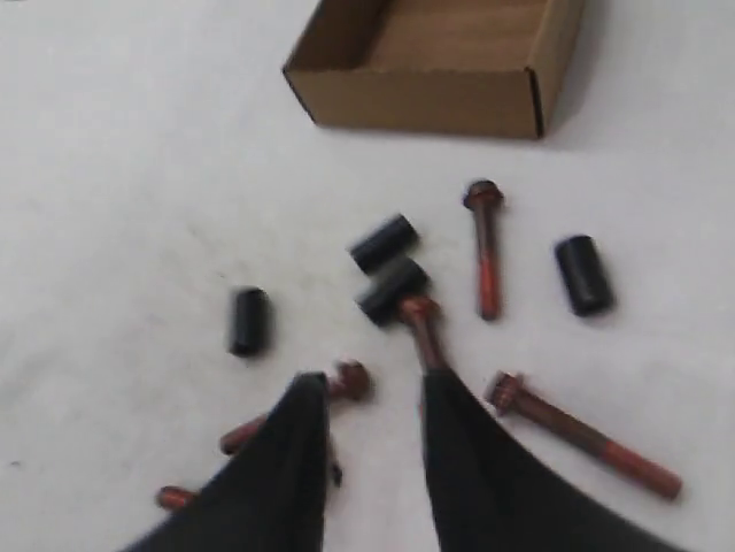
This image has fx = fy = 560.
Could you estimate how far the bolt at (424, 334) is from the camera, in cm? 24.6 centimeters
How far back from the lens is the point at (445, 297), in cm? 25.7 centimeters
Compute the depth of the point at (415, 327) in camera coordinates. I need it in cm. 24.9 centimeters
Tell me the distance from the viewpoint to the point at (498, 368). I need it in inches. 9.3 inches
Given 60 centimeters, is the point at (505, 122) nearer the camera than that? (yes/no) yes
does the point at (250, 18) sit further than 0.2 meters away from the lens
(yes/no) yes
